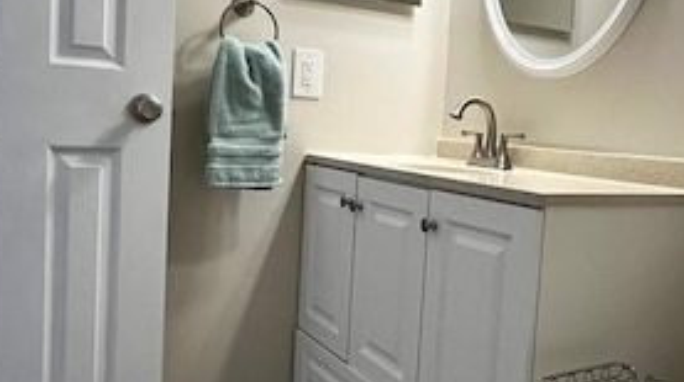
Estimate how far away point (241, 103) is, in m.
1.592
